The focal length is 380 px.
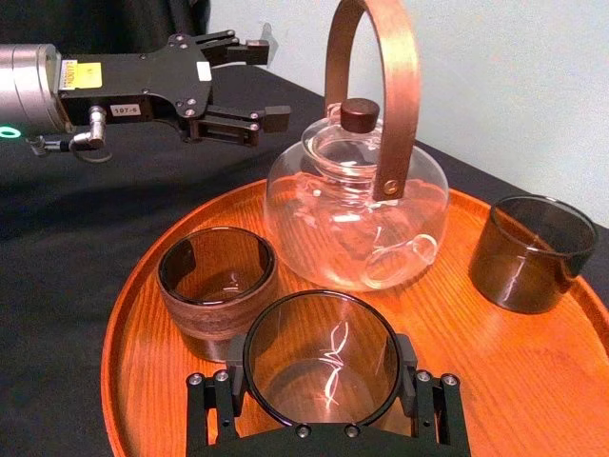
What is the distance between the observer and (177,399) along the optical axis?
21.9 centimetres

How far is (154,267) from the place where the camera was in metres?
0.302

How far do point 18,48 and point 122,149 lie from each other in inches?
9.84

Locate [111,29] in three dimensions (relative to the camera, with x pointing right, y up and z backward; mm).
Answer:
(-435, 458, -828)

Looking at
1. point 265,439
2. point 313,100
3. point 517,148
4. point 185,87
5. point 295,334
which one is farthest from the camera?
point 313,100

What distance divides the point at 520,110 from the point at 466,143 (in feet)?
0.237

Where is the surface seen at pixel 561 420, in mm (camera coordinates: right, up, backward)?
(142, -104, -207)

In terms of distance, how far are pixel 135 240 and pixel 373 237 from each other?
0.218 meters

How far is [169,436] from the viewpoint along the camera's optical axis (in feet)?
0.665

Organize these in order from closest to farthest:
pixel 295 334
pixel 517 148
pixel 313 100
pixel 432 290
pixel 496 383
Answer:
pixel 295 334, pixel 496 383, pixel 432 290, pixel 517 148, pixel 313 100

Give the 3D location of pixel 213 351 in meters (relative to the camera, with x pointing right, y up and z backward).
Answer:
(-0.056, -0.071, -0.226)

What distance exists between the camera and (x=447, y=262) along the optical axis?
1.005 feet

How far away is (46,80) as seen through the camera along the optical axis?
23.1cm

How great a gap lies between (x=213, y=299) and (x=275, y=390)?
0.344 feet

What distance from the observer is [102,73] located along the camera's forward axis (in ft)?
0.839

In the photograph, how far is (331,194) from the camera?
25.2cm

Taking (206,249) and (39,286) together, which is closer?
(206,249)

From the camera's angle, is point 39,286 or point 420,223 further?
point 39,286

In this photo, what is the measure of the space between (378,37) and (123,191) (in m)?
0.318

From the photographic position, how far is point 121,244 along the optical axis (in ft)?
1.096

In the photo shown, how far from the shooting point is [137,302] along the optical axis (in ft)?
0.900

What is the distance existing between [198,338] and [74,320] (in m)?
0.116

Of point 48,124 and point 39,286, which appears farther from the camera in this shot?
point 39,286
